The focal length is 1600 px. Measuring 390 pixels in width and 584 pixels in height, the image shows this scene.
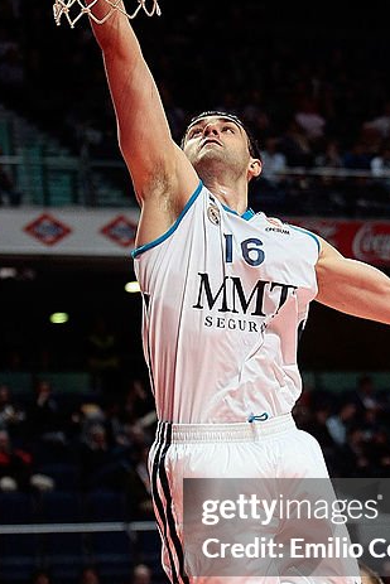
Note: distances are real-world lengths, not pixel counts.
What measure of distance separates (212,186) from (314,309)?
17683mm

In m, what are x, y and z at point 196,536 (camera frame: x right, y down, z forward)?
(0.00, 0.73, 4.75)

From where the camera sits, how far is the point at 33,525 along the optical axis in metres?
15.0

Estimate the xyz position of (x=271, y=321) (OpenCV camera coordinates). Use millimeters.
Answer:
(245, 92, 5083)

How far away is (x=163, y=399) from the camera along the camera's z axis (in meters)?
4.97

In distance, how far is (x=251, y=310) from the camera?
16.5 feet

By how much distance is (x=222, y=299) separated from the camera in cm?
497

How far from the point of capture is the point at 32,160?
17.5 metres

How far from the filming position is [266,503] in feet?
15.7

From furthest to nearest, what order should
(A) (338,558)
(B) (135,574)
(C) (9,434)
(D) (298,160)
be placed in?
1. (D) (298,160)
2. (C) (9,434)
3. (B) (135,574)
4. (A) (338,558)

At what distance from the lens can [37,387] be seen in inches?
681

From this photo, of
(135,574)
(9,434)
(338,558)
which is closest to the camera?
(338,558)

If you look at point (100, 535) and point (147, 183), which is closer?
point (147, 183)

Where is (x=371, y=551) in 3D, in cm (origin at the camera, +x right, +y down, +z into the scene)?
(90, 133, 813)

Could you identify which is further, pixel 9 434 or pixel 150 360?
pixel 9 434

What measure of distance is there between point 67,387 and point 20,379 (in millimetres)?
771

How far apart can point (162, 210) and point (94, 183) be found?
12916 mm

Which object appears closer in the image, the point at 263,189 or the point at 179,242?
the point at 179,242

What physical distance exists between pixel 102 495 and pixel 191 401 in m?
10.7

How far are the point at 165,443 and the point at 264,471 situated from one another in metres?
0.32

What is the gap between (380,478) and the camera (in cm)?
1561

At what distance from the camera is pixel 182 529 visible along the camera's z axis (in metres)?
4.80

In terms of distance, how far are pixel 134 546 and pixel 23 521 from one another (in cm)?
131
